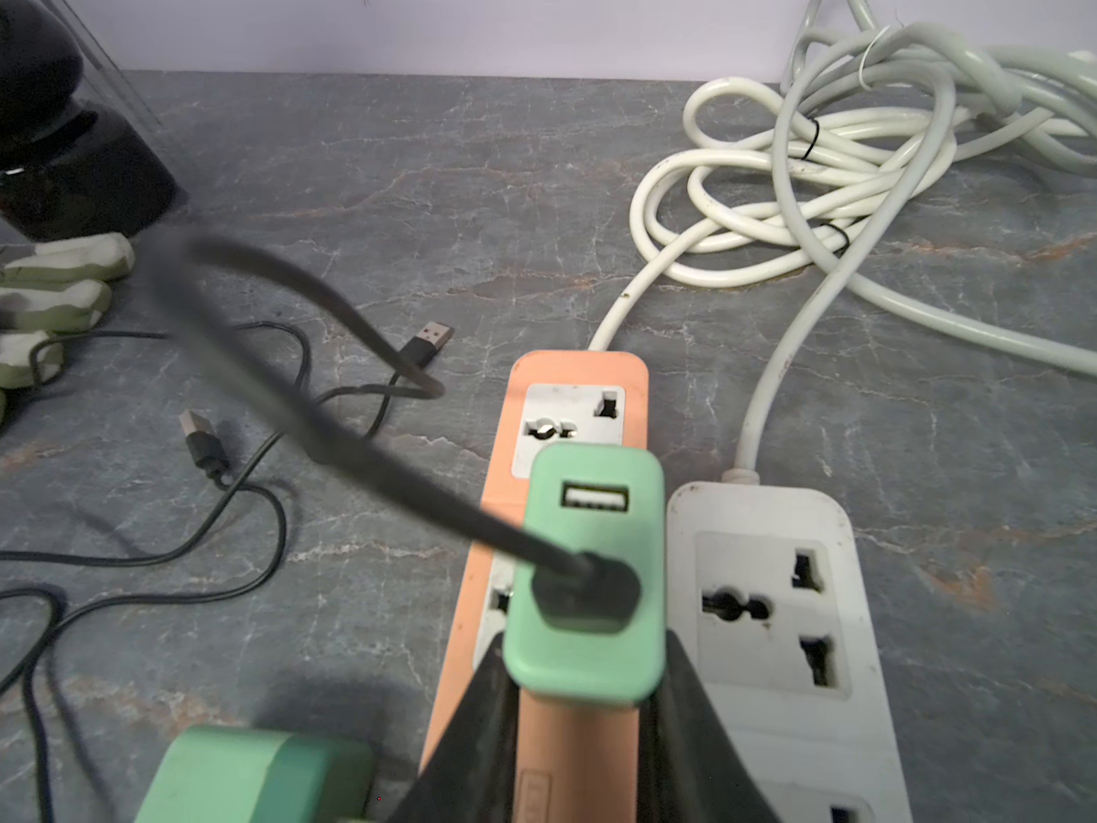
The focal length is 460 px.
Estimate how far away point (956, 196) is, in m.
0.236
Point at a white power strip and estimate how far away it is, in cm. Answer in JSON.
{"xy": [762, 564], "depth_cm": 12.0}
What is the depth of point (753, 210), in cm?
21.7
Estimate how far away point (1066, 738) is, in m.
0.118
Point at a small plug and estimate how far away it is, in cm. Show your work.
Location: (200, 438)
Endpoints: (186, 410), (219, 477)
Span in pixels = √((219 − 186)² + (477 − 410)²) = 75 px
Real span ≈ 3.2 cm
Distance = focal length × real span ÷ span in pixels = 460 × 3.2 ÷ 75 = 19.6 cm
